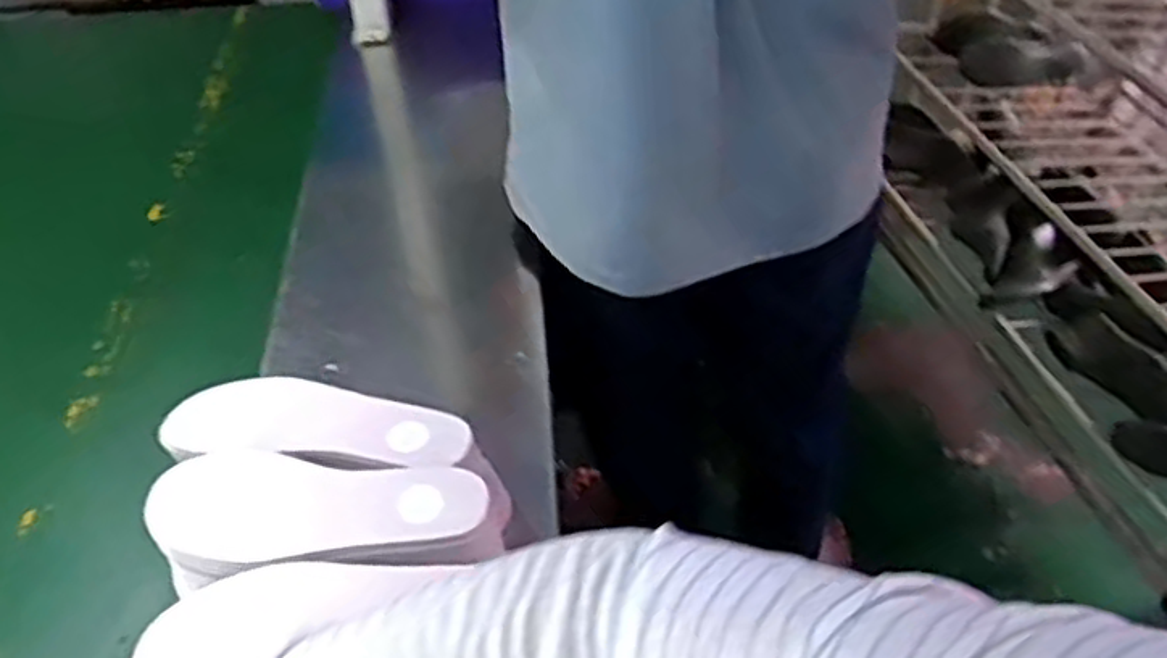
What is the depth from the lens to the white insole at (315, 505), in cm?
58.8
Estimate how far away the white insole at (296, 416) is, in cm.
63.5
